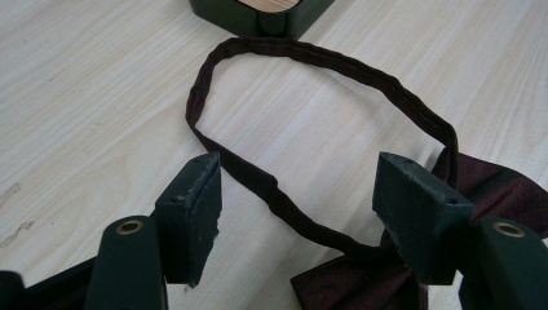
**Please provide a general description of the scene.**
A dark fabric item with a long loop of band and wider maroon pieces at one end lies on a pale, wood-grained surface. The two dark jaws of a gripper extend into view from the lower part of the image. Part of a dark green object is visible at the top edge.

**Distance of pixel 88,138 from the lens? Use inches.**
6.8 in

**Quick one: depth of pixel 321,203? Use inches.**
5.9 in

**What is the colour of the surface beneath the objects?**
Pale beige or light grey

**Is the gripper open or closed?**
The gripper is open.

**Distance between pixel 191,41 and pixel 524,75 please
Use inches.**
8.8 in

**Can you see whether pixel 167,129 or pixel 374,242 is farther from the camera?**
pixel 167,129

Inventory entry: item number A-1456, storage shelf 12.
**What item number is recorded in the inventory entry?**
The recorded item number is A-1456.

